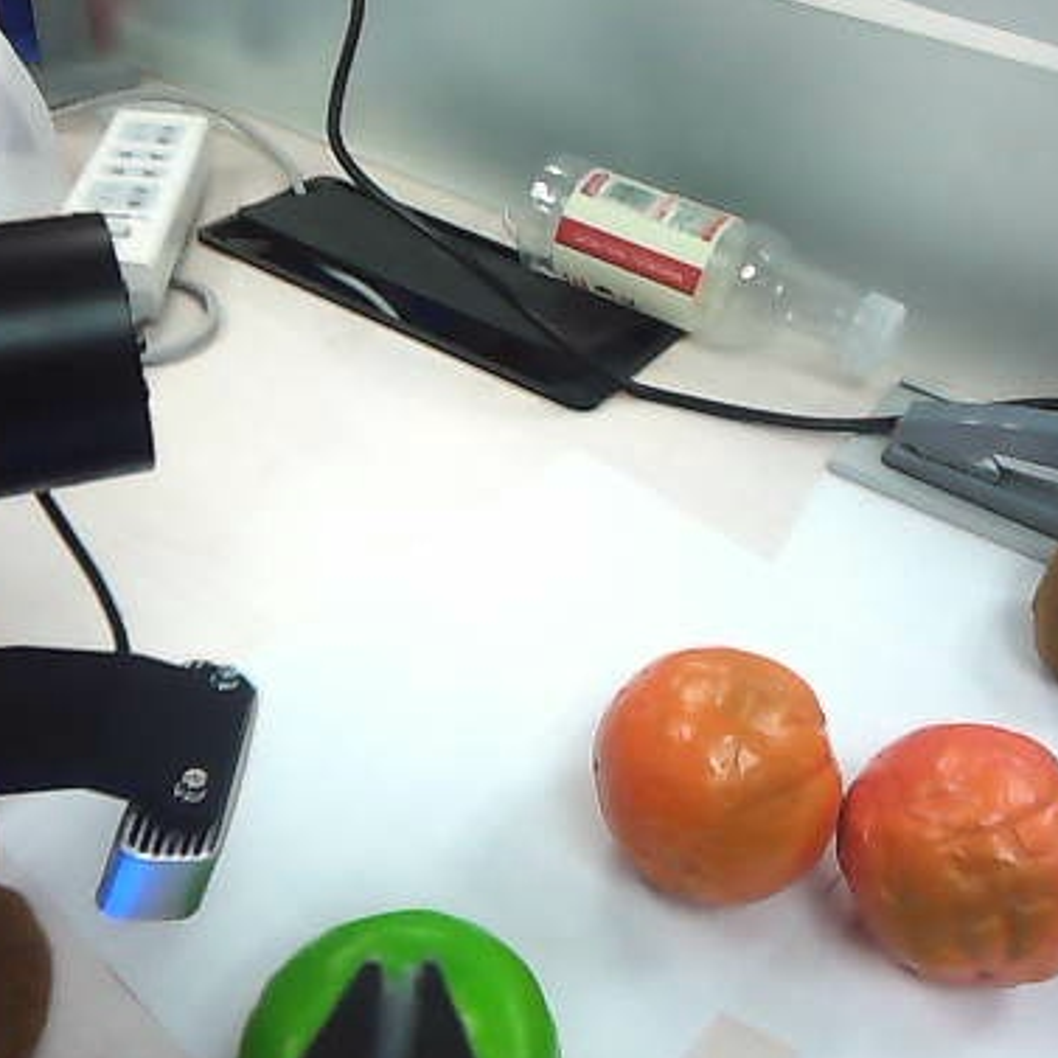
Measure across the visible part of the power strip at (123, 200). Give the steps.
Physical size ≈ 6.1 cm
Opposite edges: (80, 182), (192, 229)
Apparent size = sqrt((192 - 80)^2 + (229 - 182)^2) = 121 px
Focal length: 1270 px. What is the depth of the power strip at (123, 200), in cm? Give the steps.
Distance from the camera = focal length * physical size / apparent size = 1270 * 6.1 / 121 = 64.0 cm
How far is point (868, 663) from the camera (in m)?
0.497
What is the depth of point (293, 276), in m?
0.690
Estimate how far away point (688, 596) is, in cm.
51.9
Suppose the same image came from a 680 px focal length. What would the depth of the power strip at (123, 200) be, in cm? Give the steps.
Distance from the camera = focal length * physical size / apparent size = 680 * 6.1 / 121 = 34.3 cm
